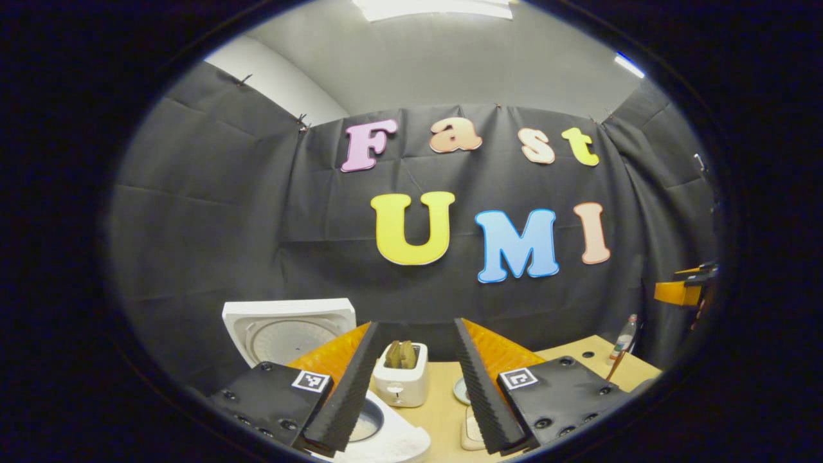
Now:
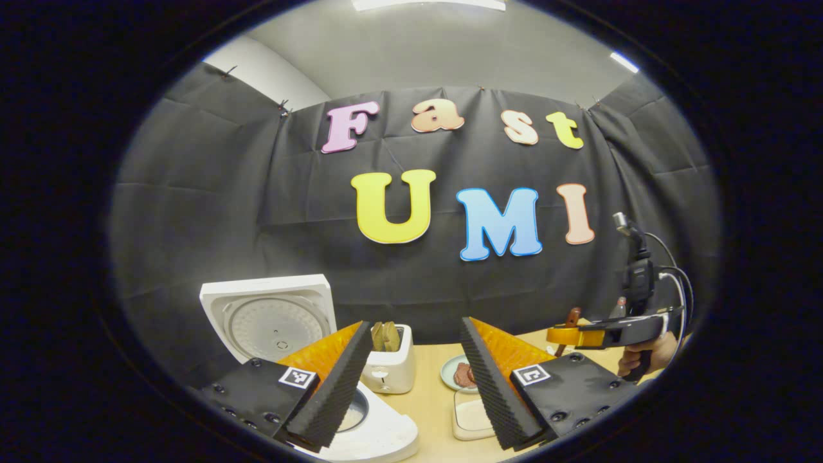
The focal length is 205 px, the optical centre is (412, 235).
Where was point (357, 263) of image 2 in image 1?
[376, 282]
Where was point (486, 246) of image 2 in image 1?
[504, 268]
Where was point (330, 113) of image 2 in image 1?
[349, 130]
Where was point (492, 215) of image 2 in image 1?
[510, 237]
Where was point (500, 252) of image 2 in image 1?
[517, 274]
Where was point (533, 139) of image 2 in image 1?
[550, 157]
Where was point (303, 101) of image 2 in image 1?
[321, 117]
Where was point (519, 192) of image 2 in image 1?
[537, 214]
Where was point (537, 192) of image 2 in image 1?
[554, 213]
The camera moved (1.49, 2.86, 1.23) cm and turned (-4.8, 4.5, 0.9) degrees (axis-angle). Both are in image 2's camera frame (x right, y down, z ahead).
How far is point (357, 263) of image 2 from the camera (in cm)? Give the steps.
Same point in image 1: (376, 282)
Lens distortion: too large to triangulate
Depth by eye: about 83.0 cm
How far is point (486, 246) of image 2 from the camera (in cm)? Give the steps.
Same point in image 1: (504, 268)
Lens distortion: small
With the camera's turn undone = (504, 268) rotated by (4.8, -4.5, -0.9) degrees = (485, 249)
Disparity in y = 249 - 246 = 3 px, too small to triangulate
Depth by eye: about 79.5 cm
